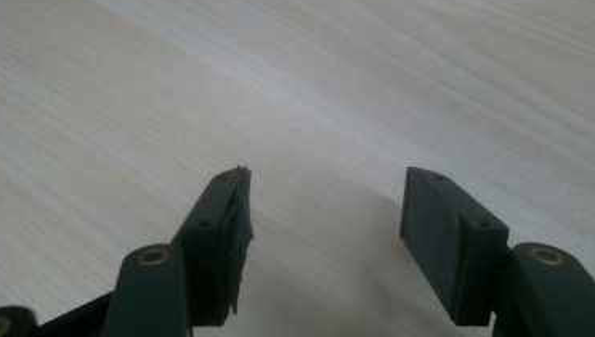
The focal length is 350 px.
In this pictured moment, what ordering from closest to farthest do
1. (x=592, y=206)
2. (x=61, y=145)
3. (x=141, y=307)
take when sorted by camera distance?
(x=141, y=307)
(x=592, y=206)
(x=61, y=145)

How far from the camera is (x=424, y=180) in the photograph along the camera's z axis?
0.293ft

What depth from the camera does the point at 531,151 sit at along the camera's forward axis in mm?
126

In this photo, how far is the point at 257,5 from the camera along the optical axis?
0.15m

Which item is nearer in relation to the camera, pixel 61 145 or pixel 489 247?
pixel 489 247

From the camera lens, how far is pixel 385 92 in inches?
5.31

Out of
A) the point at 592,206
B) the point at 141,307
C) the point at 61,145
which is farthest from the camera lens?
the point at 61,145

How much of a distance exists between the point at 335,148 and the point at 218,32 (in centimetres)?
7.0

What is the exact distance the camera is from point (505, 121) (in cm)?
12.9

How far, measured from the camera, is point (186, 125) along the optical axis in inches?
5.45

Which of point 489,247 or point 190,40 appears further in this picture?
point 190,40

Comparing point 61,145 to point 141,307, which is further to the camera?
point 61,145

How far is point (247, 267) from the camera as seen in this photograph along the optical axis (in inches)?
4.92

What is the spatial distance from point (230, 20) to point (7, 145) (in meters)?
0.11

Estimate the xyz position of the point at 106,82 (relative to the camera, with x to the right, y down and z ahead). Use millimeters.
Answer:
(-80, -36, 145)

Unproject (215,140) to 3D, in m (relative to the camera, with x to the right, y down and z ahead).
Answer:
(-0.032, -0.011, 0.136)

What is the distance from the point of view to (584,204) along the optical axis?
12.1 centimetres

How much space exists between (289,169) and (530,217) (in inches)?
3.40

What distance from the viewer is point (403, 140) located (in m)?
0.13

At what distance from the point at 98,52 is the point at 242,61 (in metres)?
0.06

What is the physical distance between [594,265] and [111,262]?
0.17 m

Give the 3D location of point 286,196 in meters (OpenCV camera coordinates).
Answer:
(-0.004, 0.010, 0.129)
